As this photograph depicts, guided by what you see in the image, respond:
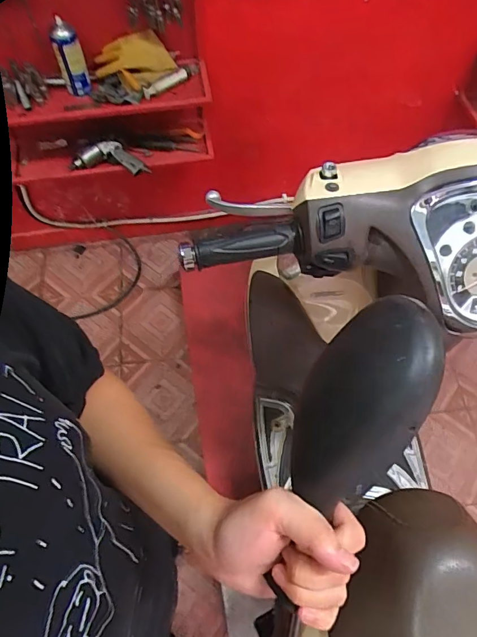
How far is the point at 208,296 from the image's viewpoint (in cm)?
157.8

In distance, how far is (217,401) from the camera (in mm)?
1476

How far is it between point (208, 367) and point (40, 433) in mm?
1217

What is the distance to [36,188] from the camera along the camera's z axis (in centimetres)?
158.5

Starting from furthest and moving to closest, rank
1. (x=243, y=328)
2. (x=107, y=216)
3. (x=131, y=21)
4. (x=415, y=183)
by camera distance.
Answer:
(x=107, y=216), (x=243, y=328), (x=131, y=21), (x=415, y=183)

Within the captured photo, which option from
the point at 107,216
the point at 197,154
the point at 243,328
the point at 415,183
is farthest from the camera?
the point at 107,216

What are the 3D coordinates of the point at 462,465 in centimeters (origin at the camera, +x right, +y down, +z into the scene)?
(71.8, 47.1, 144.1)

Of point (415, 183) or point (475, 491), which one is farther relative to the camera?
point (475, 491)

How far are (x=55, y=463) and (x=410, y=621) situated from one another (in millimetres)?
504

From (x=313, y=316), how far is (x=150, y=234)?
119.8 centimetres

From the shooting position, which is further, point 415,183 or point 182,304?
point 182,304

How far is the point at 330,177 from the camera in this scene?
46.1cm

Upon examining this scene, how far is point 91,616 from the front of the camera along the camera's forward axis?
33.5cm

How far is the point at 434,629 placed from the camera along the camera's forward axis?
1.824 ft

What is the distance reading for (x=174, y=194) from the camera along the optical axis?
1.62 metres

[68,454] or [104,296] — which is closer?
[68,454]

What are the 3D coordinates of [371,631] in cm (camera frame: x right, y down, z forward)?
(16.6, 39.2, 56.3)

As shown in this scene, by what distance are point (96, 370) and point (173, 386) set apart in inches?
43.69

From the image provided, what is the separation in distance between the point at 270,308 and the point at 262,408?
447mm

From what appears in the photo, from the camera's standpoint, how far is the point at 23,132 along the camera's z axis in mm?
1292

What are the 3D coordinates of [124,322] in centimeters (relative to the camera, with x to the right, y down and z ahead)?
(-41.7, 1.6, 164.8)

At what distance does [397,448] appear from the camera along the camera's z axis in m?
0.26

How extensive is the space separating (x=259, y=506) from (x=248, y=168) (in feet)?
5.09
